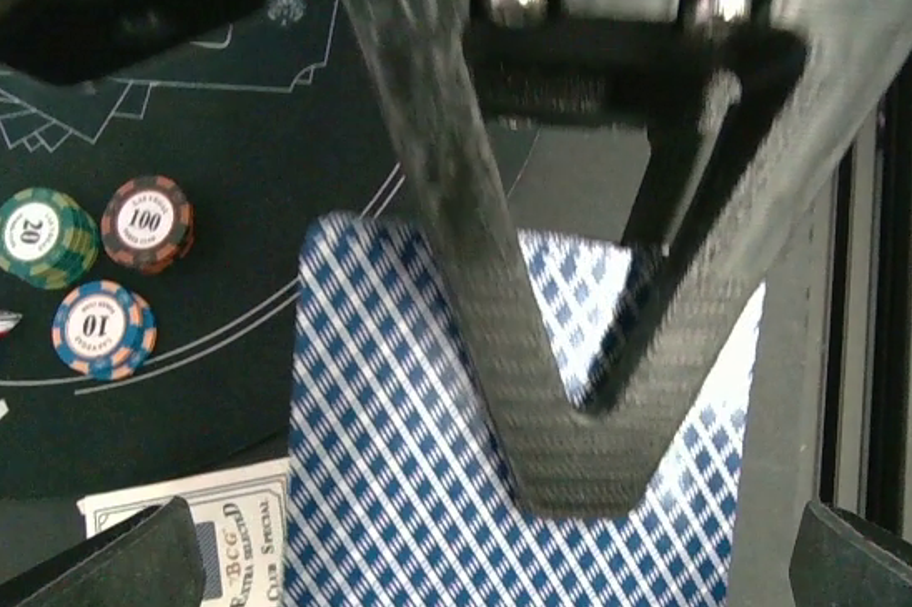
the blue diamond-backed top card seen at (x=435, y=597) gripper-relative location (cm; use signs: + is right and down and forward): [-1, +0, -1]
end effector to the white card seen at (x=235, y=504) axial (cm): 12
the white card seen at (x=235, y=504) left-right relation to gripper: left
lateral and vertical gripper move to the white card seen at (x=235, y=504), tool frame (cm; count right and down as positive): [-10, +10]
